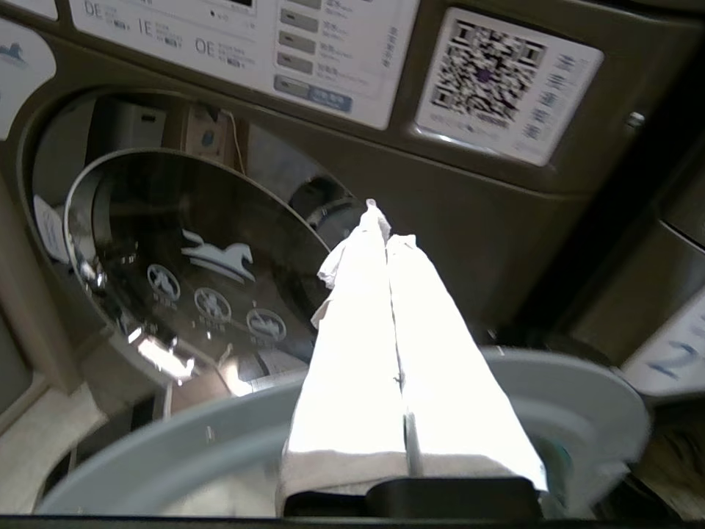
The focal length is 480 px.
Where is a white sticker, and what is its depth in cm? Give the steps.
Location: (511, 74)
Endpoints: (430, 68), (574, 109)
Span in pixels = sqrt((574 - 430)^2 + (109 - 68)^2) = 150 px
Physical span: about 10.6 cm
Depth = focal length * physical span / span in pixels = 480 * 10.6 / 150 = 33.9 cm
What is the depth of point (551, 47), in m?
0.311
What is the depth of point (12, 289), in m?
0.812
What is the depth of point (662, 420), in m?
0.501
